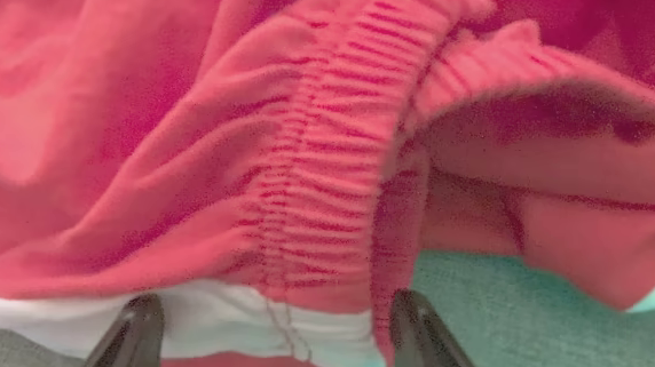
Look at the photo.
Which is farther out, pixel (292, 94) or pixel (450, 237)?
pixel (450, 237)
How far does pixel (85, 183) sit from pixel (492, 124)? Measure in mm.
approximately 83 mm
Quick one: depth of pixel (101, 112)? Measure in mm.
approximately 107 mm
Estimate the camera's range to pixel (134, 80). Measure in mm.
approximately 107 mm
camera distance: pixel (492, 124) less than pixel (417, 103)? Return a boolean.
false
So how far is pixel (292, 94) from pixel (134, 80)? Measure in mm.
approximately 34 mm
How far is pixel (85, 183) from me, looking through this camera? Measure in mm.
approximately 108 mm
